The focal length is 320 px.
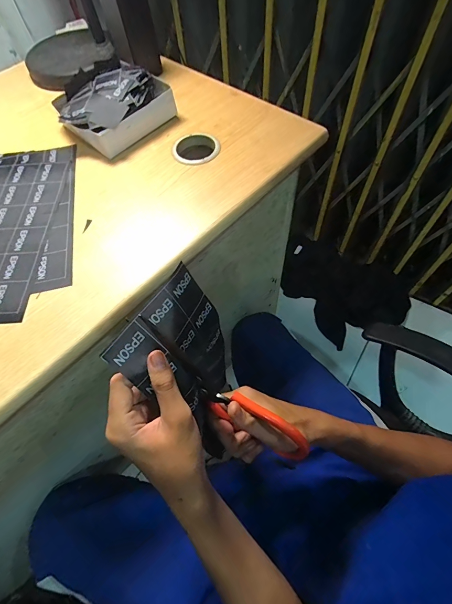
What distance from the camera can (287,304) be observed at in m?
1.15

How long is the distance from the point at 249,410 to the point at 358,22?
82.8cm

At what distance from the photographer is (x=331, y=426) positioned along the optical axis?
34.1cm

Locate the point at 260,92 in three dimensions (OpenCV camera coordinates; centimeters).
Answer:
(9.7, -58.0, 89.2)

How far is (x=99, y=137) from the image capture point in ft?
1.41

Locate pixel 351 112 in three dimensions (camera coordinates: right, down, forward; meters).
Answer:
(0.319, -0.483, 0.823)

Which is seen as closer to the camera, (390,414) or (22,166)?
(22,166)

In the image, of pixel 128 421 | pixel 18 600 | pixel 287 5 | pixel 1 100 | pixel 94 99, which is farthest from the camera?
pixel 287 5

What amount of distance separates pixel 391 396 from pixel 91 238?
1.873 feet

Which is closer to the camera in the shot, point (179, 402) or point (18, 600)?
point (179, 402)

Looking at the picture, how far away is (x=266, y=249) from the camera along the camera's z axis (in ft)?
1.98

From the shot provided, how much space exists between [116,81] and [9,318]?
1.156ft

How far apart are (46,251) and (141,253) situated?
0.11 meters

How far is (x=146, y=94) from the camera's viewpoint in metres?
0.45

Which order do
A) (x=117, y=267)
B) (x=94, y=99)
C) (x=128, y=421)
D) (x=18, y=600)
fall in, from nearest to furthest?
(x=128, y=421) → (x=117, y=267) → (x=94, y=99) → (x=18, y=600)

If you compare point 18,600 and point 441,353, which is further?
point 18,600

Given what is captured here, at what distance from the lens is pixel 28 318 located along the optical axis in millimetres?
339

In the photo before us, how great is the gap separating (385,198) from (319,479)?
0.82 meters

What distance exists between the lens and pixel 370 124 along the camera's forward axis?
821mm

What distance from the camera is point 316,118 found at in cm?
87.1

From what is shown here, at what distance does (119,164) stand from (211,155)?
130 millimetres

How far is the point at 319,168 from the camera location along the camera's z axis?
38.83 inches

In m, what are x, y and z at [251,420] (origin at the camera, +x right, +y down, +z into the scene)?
(0.023, 0.106, 0.290)
